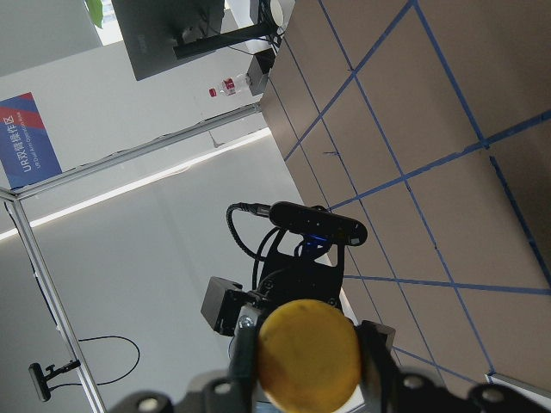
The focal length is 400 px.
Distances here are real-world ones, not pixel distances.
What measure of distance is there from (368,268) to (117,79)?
2.219 meters

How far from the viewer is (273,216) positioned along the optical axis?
34.7 cm

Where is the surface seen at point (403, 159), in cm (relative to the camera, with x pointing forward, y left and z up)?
(79.4, -25.0, 9.3)

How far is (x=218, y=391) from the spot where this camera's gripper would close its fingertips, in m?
0.058

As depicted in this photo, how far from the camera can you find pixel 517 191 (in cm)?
56.3

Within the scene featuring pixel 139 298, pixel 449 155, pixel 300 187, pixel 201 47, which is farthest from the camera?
pixel 139 298

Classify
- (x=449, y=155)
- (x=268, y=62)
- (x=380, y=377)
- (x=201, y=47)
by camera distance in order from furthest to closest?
(x=268, y=62) > (x=201, y=47) > (x=449, y=155) > (x=380, y=377)

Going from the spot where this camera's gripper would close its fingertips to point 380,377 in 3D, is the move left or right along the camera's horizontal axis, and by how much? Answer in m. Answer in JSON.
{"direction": "right", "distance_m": 0.019}

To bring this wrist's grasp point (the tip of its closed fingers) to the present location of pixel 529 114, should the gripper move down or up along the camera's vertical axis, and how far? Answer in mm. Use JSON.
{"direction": "up", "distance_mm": 173}

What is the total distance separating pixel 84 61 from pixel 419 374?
300.6 centimetres

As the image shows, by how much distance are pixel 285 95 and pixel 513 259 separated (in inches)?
32.65

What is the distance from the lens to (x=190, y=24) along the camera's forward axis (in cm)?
121.1

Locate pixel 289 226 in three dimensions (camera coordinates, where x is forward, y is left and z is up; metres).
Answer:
(0.344, -0.011, -0.017)

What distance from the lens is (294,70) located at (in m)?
1.105

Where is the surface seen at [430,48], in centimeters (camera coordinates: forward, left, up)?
(60.7, -23.3, 24.0)

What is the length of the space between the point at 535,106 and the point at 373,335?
47.1 centimetres

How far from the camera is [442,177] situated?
70.5cm

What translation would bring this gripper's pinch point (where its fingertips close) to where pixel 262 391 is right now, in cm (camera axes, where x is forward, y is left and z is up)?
(2.1, 1.9, -2.6)

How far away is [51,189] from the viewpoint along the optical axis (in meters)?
1.473

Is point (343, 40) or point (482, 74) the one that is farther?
point (343, 40)

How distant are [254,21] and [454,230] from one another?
36.88 inches

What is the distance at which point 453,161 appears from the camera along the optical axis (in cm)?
66.1

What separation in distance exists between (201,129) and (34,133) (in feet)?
5.447

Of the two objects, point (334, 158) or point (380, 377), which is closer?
point (380, 377)

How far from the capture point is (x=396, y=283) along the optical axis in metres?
1.054

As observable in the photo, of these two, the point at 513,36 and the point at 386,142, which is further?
the point at 386,142

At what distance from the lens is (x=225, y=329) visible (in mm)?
255
